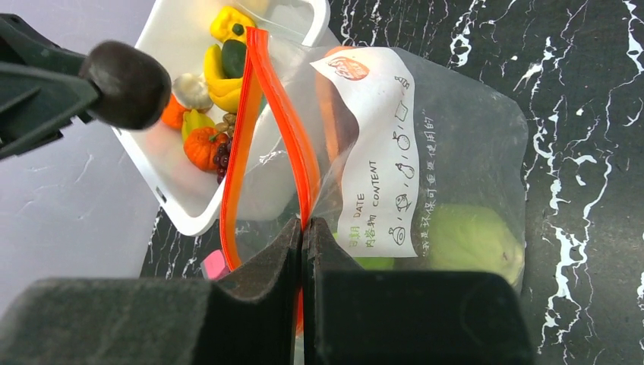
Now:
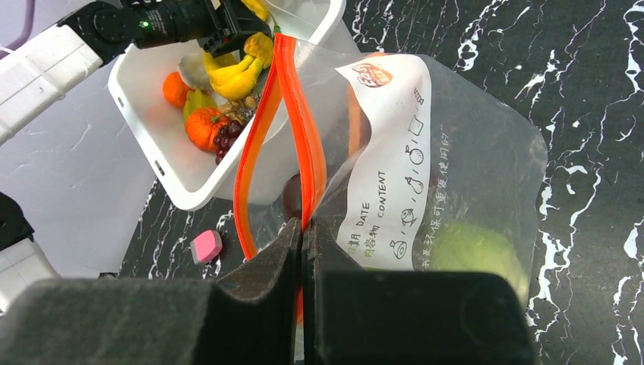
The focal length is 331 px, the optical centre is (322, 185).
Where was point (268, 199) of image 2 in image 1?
[273, 215]
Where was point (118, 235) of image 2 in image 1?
[129, 260]
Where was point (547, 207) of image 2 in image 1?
[558, 201]
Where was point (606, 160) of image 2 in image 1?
[615, 146]
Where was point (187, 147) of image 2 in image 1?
[187, 170]
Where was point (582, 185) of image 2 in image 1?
[593, 175]
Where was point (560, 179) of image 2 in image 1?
[568, 170]
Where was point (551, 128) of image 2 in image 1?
[554, 118]
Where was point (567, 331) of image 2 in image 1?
[591, 329]
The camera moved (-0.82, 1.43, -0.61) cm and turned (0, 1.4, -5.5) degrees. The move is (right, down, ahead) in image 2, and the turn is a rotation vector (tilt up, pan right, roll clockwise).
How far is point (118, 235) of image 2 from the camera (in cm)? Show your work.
Match in image 1: (129, 260)
Lens distortion: small
With the camera's turn undone = (129, 260) rotated by (0, -1.4, 5.5) degrees = (112, 242)
Parallax in y = 242 - 235 = 7 px, too small to triangulate
Depth: about 70.3 cm
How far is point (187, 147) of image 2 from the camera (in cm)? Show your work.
Match in image 1: (187, 170)
Lens distortion: small
With the camera's turn undone = (187, 170) rotated by (0, -1.4, 5.5) degrees = (180, 156)
Parallax in y = 156 - 147 = 9 px, too small to triangulate
Depth: about 51.3 cm
